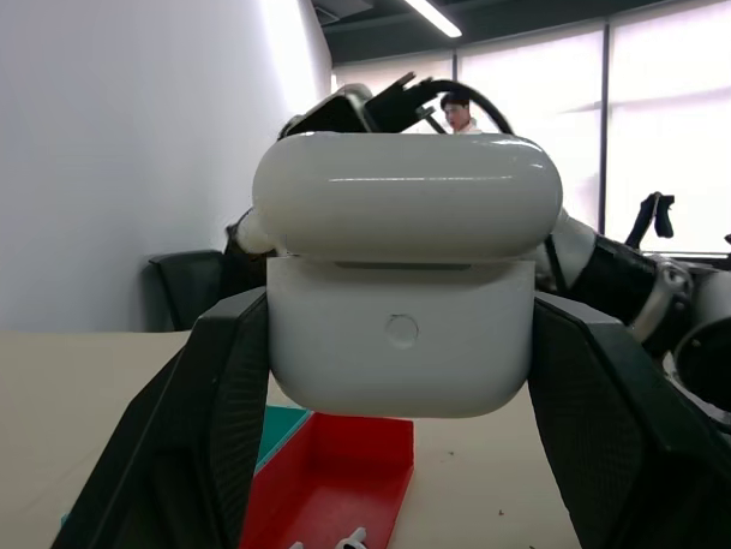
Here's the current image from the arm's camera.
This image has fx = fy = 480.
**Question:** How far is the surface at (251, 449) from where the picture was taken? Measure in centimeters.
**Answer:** 7.9

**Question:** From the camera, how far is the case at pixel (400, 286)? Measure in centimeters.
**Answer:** 8.6

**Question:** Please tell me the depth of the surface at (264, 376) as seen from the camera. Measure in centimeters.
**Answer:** 8.9

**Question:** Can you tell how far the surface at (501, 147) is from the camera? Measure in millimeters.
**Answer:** 77

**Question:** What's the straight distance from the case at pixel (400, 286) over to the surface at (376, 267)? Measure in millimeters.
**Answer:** 6

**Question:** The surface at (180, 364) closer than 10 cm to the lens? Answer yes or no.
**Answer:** yes

